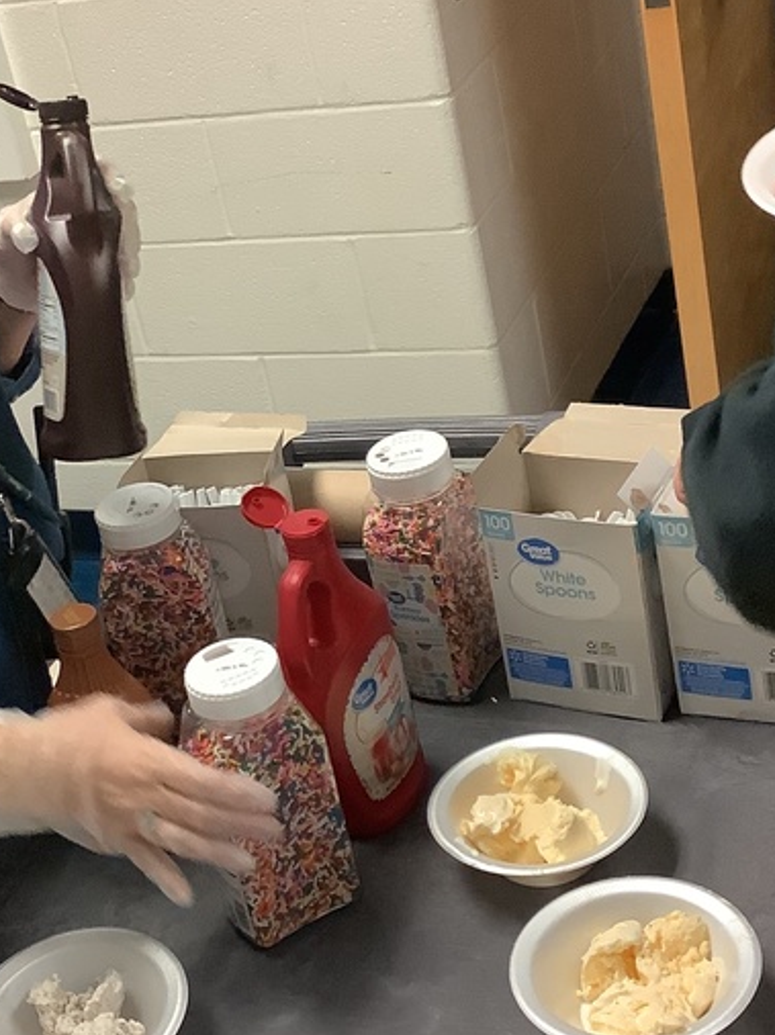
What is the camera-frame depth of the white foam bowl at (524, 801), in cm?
129.1
